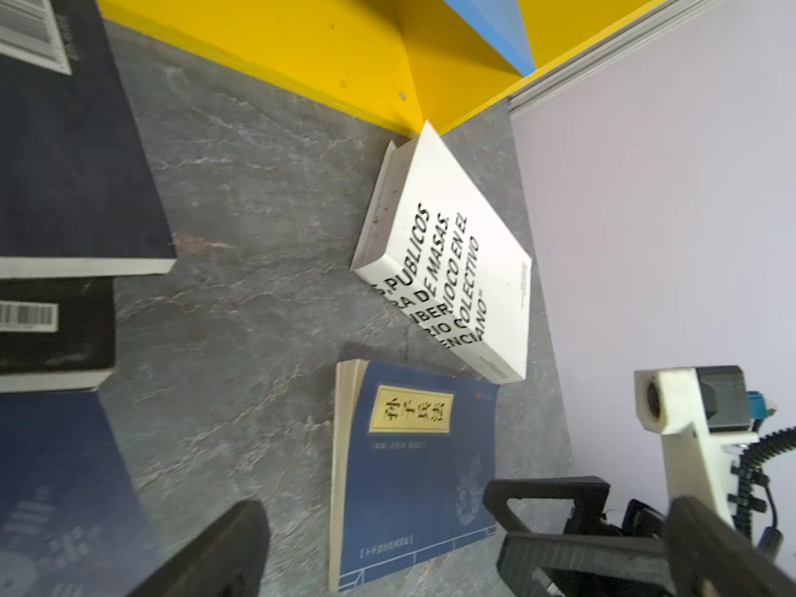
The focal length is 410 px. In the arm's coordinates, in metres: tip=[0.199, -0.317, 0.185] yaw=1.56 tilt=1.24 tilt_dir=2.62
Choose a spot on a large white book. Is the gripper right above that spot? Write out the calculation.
Large white book: at (440, 255)
Spot straight below the gripper: (150, 532)
Gap right in the image ~ 0.154 m
Gap up in the image ~ 0.203 m
Image right, in the arm's axes = (cos(yaw), sin(yaw)) = (cos(1.56), sin(1.56)) = (0.011, 1.000)
Image up, in the arm's axes = (-sin(yaw), cos(yaw)) = (-1.000, 0.011)
Move = gap right * image right + gap up * image up = 0.154 * (0.011, 1.000) + 0.203 * (-1.000, 0.011) = (-0.201, 0.156) m
Target = tip + move = (0.199, -0.317) + (-0.201, 0.156) = (-0.002, -0.161) m
Length of the move = sqrt((-0.201)**2 + 0.156**2) = 0.254 m
Lined up (within 0.02 m)? 0.254 >= 0.02, so no
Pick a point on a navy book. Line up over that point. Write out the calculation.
Navy book: at (411, 417)
Spot straight below the gripper: (150, 532)
Gap right in the image ~ 0.155 m
Gap up in the image ~ 0.073 m
Image right, in the arm's axes = (cos(yaw), sin(yaw)) = (cos(1.56), sin(1.56)) = (0.011, 1.000)
Image up, in the arm's axes = (-sin(yaw), cos(yaw)) = (-1.000, 0.011)
Move = gap right * image right + gap up * image up = 0.155 * (0.011, 1.000) + 0.073 * (-1.000, 0.011) = (-0.071, 0.156) m
Target = tip + move = (0.199, -0.317) + (-0.071, 0.156) = (0.128, -0.161) m
Length of the move = sqrt((-0.071)**2 + 0.156**2) = 0.171 m
Lined up to begin with (within 0.02 m)? 0.171 >= 0.02, so no
